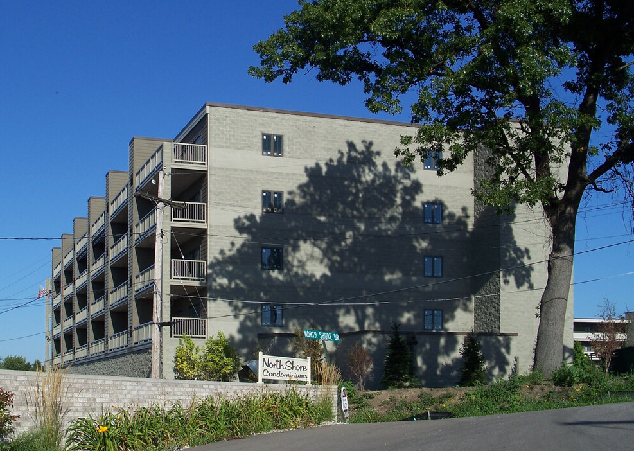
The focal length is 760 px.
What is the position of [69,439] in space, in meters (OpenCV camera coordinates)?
(-5.42, 4.67, 16.65)

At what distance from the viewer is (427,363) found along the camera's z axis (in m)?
36.2

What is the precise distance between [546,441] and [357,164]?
2791 cm

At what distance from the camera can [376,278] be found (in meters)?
40.2

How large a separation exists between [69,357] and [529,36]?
4427 centimetres

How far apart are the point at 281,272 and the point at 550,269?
15190 millimetres

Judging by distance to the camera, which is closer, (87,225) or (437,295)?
(437,295)

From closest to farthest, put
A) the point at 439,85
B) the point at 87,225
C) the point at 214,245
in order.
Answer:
the point at 439,85, the point at 214,245, the point at 87,225

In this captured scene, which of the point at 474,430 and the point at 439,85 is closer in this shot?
the point at 474,430

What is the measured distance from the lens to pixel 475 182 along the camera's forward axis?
42344mm

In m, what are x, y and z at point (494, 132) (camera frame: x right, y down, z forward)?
(6.08, -3.17, 26.06)

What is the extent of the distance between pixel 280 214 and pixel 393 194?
662 centimetres

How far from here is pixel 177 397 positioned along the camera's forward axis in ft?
61.9

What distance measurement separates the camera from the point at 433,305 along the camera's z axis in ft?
134

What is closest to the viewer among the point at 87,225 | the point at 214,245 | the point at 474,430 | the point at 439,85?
the point at 474,430

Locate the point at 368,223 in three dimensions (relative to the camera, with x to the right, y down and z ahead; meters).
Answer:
(2.72, -0.12, 40.42)

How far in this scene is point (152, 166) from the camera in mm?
38708

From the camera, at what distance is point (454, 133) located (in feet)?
87.6

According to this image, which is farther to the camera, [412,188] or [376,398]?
[412,188]

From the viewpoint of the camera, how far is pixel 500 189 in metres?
25.8

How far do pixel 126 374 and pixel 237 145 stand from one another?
1360 centimetres

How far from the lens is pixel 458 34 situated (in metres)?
27.4

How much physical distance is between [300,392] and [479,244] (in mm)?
22131
